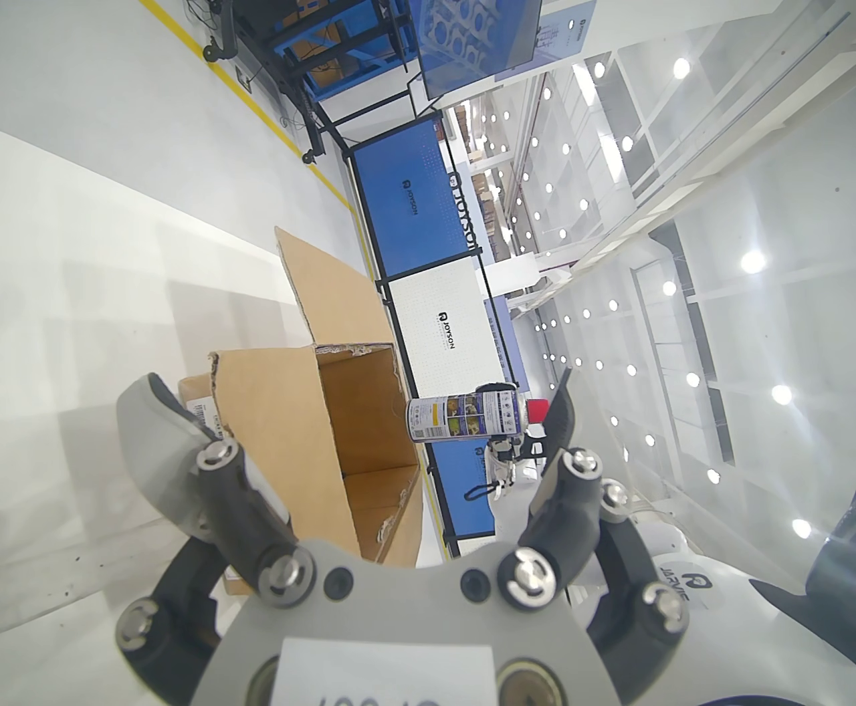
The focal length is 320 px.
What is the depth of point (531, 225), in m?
6.218
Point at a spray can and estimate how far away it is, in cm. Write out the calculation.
Pixel: (461, 418)
Endpoints: (476, 392), (479, 438)
Size in the image = sqrt((479 - 476)^2 + (438 - 392)^2) = 46 px
True size ≈ 6.2 cm
Depth = focal length * true size / size in the image = 320 * 6.2 / 46 = 43.1 cm
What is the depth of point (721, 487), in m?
4.129
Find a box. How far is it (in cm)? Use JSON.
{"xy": [281, 414], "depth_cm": 22.1}
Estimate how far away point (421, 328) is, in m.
3.356
